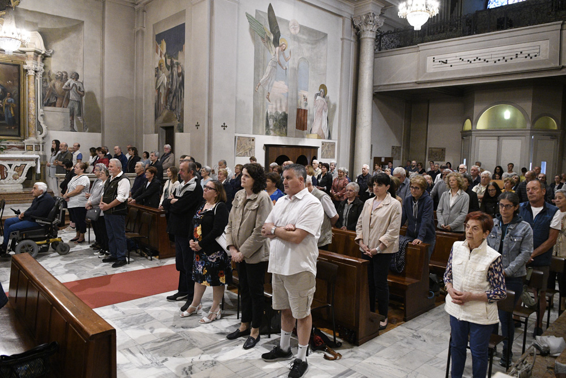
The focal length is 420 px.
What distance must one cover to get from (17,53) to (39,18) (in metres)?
1.37

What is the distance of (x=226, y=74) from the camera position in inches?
454

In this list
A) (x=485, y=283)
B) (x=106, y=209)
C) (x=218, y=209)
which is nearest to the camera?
(x=485, y=283)

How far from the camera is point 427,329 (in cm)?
472

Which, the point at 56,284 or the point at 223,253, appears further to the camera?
the point at 223,253

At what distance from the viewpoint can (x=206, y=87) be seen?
11.4 m

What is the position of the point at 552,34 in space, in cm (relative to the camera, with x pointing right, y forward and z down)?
(716, 1112, -409)

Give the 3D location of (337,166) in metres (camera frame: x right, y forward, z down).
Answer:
(1.99, 15.41, -0.83)

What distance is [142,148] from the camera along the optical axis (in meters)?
14.3

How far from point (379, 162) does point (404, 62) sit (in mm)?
4047

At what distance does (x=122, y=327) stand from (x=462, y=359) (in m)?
3.37

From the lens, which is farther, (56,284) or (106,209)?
(106,209)

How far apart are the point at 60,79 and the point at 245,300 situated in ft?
38.3

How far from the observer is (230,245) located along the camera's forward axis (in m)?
4.04

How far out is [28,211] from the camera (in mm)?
6891

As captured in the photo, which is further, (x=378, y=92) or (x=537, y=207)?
(x=378, y=92)

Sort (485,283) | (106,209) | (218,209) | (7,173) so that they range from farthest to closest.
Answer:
(7,173)
(106,209)
(218,209)
(485,283)

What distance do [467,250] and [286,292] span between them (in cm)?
149

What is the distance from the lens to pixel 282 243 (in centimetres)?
344

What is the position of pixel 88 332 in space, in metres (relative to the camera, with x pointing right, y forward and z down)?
(-1.08, 2.33, 0.80)

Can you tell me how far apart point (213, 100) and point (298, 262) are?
8723 mm

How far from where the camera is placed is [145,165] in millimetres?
11492

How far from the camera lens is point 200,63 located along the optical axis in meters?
11.4
